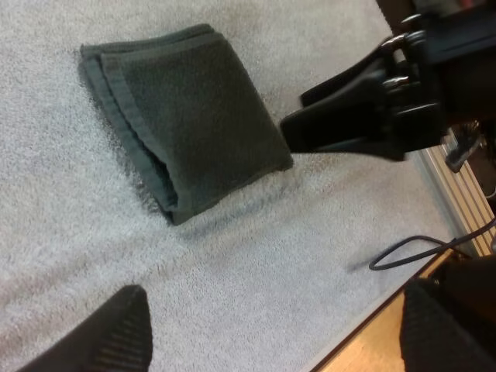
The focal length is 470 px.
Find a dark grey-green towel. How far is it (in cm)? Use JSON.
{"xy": [176, 93], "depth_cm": 40.3}
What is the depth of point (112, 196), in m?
0.358
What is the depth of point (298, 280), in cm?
43.6
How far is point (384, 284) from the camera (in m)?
0.500
